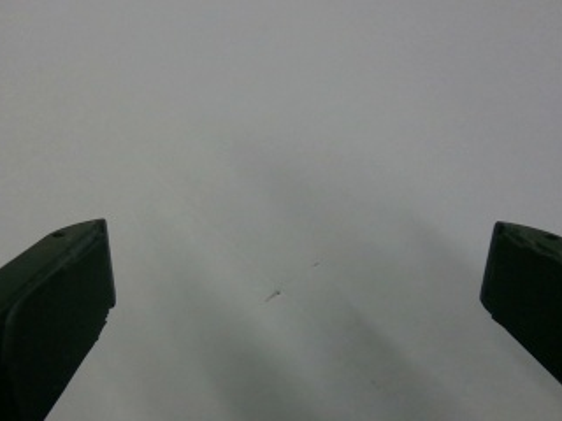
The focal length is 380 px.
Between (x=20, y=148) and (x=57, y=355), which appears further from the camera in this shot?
(x=20, y=148)

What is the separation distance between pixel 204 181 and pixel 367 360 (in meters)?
0.092

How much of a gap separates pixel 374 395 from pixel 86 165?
14.6 cm

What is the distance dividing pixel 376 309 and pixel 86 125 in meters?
0.152

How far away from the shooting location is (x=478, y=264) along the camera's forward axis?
140mm

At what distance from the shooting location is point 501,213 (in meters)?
0.150

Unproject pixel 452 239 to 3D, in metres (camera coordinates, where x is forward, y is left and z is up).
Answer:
(0.145, -0.064, -0.011)

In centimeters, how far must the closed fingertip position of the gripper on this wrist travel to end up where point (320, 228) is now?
3.6

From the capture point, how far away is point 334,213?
0.151 meters

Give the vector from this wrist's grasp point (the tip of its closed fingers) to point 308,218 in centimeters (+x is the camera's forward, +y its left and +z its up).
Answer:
(3.7, -0.7, 0.3)

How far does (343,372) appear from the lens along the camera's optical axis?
0.402 feet

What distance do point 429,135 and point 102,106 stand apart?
153 millimetres

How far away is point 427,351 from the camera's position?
12.5 cm

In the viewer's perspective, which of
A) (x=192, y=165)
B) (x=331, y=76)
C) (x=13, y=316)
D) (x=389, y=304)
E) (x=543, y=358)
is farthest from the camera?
(x=331, y=76)

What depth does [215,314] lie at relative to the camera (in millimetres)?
132

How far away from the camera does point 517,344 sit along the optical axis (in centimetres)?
12.6

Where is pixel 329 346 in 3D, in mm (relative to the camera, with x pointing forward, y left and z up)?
(126, -16, -45)

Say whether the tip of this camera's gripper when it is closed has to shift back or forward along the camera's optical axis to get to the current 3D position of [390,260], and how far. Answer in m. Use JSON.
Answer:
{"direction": "forward", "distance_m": 0.028}

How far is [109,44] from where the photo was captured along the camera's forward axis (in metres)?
0.205

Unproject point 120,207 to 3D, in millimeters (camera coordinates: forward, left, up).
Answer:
(154, 66, 1)

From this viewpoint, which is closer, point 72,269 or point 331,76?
point 72,269

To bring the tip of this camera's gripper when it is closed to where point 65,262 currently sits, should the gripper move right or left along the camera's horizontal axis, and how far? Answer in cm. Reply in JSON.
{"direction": "left", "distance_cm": 4.3}

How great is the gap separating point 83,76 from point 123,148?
5.8cm

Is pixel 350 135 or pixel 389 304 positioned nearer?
pixel 389 304

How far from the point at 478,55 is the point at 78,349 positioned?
211 millimetres

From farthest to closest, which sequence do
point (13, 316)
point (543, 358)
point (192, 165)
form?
1. point (192, 165)
2. point (543, 358)
3. point (13, 316)

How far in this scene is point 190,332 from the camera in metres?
0.129
